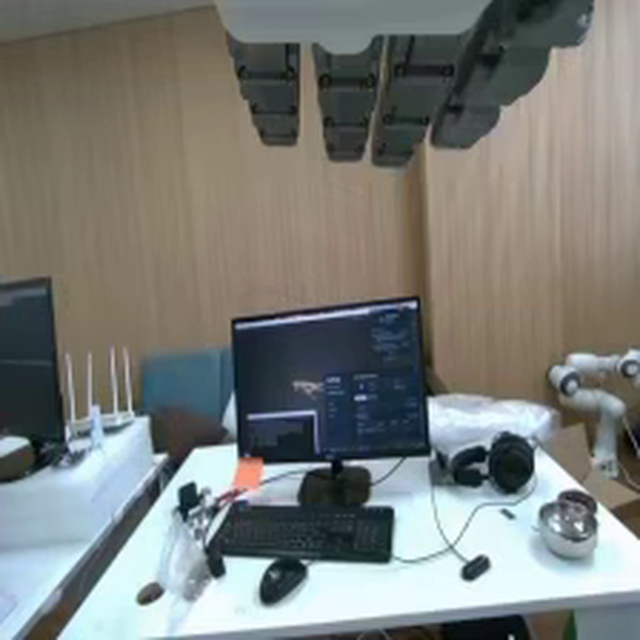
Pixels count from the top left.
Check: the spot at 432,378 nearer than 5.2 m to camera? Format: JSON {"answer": true}
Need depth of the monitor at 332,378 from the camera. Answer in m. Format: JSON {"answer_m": 1.11}
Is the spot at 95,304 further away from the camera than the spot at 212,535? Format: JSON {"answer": true}
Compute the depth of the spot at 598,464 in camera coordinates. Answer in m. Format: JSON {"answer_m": 2.57}
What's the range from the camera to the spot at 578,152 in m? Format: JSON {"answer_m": 2.60}
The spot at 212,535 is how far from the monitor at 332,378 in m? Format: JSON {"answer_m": 0.44}
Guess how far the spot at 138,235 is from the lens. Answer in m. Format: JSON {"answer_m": 2.87}
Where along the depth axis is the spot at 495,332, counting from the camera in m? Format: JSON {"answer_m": 2.61}
